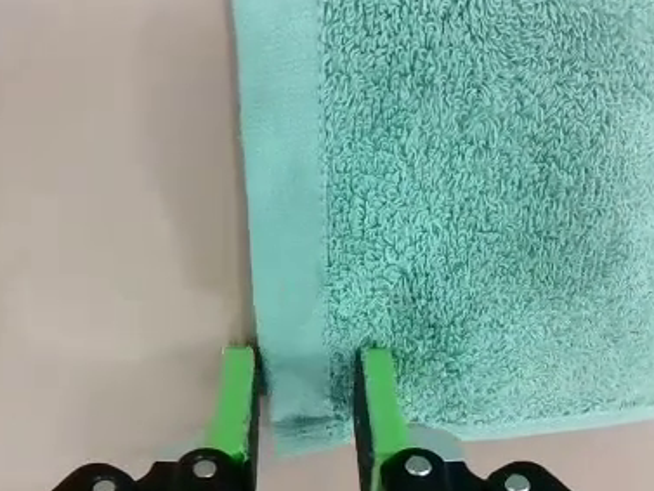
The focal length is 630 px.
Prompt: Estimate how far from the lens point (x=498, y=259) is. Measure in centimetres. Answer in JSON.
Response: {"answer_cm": 14.7}

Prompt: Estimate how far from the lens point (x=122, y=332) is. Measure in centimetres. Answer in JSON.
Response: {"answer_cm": 15.0}

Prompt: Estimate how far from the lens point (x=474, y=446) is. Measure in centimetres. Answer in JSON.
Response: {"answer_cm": 17.4}

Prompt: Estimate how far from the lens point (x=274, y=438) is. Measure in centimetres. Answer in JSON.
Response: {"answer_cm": 16.6}

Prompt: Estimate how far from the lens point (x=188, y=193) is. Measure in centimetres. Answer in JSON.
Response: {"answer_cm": 13.5}

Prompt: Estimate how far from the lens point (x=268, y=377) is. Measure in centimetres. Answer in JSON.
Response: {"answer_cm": 15.7}

